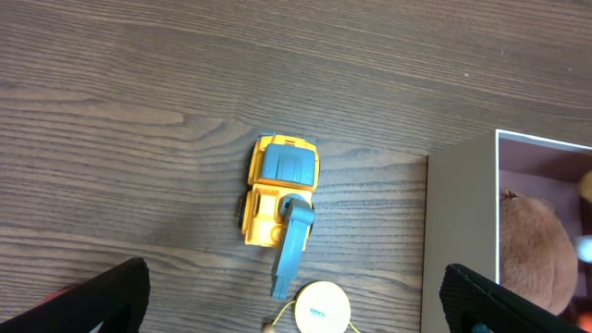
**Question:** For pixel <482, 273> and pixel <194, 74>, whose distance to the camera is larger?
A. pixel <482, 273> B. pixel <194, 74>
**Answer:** B.

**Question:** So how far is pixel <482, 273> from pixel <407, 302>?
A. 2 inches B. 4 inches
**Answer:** B.

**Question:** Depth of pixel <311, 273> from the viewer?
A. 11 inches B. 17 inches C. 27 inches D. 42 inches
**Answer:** A.

